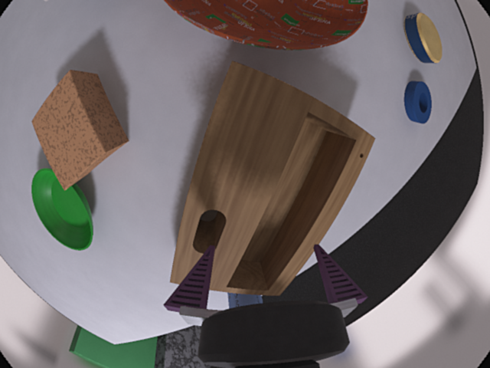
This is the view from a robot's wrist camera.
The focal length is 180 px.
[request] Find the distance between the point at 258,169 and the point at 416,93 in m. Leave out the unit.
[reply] 0.262
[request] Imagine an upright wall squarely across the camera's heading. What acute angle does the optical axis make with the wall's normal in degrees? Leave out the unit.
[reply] 65
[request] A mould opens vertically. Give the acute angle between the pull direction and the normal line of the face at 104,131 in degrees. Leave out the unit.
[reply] 90
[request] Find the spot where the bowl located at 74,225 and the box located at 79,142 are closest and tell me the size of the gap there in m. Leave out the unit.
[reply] 0.004
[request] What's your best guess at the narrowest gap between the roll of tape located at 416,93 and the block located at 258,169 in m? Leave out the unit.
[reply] 0.131
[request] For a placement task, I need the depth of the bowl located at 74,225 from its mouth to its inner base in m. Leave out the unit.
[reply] 0.025
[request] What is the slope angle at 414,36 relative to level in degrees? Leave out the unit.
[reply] 90
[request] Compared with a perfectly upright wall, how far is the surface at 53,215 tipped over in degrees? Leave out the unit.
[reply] 42
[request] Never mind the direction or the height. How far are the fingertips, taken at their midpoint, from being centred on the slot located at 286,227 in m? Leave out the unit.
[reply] 0.024
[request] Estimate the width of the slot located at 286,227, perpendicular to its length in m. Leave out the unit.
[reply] 0.054
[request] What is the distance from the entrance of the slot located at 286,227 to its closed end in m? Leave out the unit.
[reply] 0.050
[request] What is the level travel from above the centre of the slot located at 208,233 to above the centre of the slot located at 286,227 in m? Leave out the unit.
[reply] 0.069
